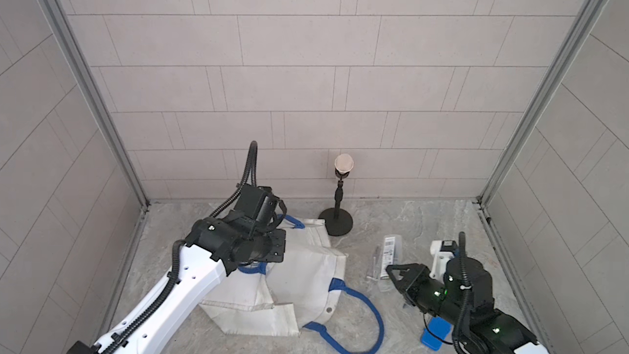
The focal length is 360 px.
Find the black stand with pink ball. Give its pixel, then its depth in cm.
(343, 163), 94.8 cm
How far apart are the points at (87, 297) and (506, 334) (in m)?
0.946
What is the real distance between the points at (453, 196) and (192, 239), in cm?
101.9
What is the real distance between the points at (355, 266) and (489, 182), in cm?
56.2
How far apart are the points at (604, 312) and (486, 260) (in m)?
0.319
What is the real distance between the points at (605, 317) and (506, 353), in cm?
44.7
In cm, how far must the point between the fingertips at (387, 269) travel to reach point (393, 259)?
2.5
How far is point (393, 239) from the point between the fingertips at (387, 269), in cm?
7.5
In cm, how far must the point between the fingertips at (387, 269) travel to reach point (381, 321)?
22.2
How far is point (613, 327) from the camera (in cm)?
76.6
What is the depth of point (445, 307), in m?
0.629
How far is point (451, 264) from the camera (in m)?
0.597
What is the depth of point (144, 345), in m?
0.427
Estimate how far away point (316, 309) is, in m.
0.927
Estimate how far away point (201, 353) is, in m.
0.885
